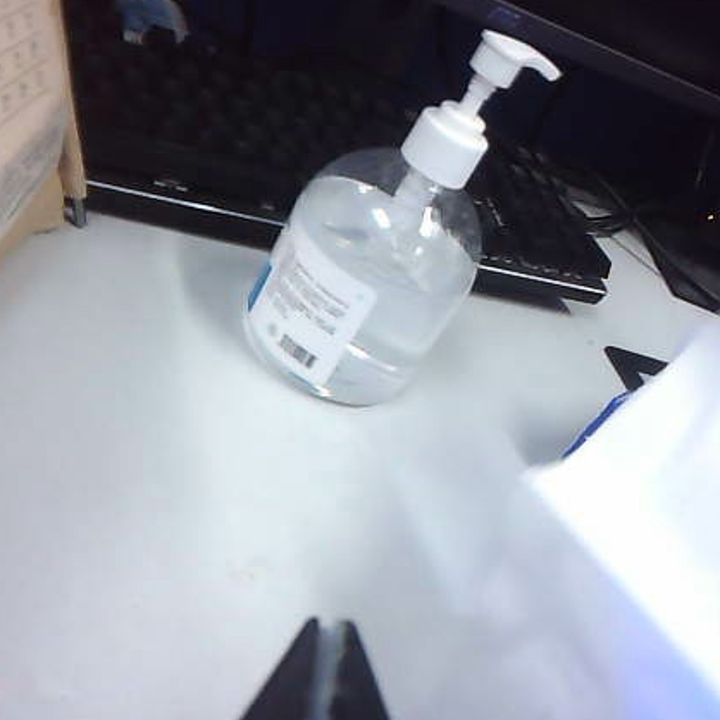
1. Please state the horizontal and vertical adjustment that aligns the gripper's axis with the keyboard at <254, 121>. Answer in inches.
3.0 inches left, 1.3 inches down
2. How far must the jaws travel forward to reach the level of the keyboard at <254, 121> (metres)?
About 0.363 metres
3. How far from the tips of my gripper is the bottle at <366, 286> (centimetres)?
About 22.2 centimetres
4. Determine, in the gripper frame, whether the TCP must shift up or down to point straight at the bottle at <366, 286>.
Down
